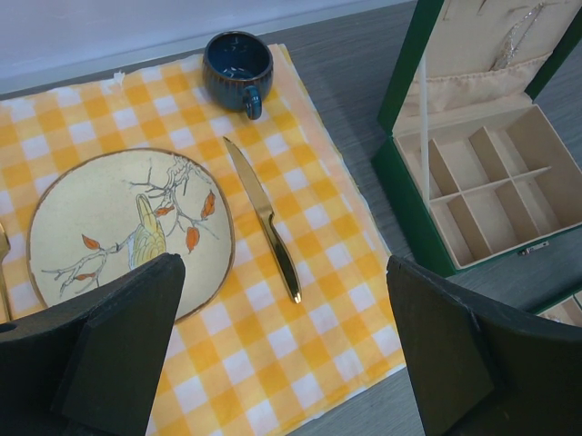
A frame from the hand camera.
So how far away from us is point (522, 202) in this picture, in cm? 44.0 cm
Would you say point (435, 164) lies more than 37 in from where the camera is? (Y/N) N
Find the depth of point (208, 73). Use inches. 15.9 in
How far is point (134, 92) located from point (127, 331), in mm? 411 mm
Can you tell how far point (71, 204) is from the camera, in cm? 36.2 cm
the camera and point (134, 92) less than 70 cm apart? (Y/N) Y
